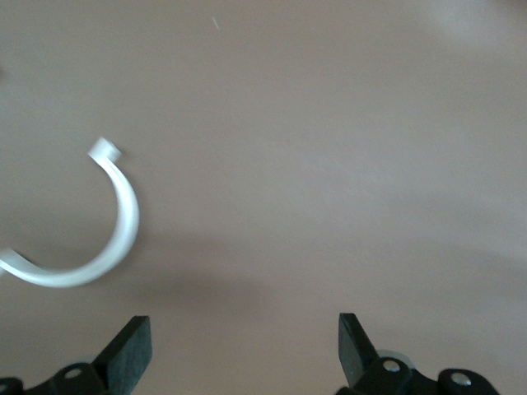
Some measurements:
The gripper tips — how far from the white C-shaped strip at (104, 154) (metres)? ~0.295 m.
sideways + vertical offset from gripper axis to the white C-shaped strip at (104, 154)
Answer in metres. Left by 0.177 m, up by 0.098 m.
